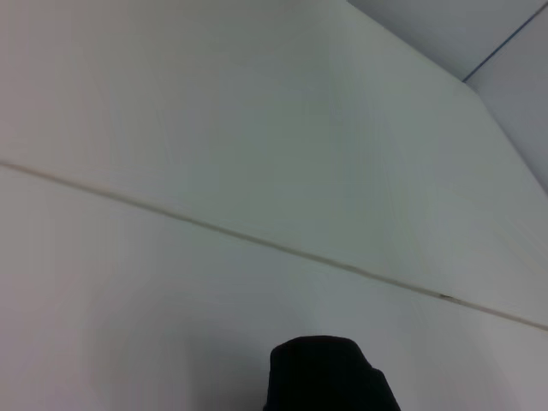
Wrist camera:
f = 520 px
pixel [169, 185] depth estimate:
306 mm
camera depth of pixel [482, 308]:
464 mm
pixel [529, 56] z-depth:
946 mm
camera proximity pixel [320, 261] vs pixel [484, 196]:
Pixel [320, 261]
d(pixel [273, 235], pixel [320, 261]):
40 mm
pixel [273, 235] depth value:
338 mm
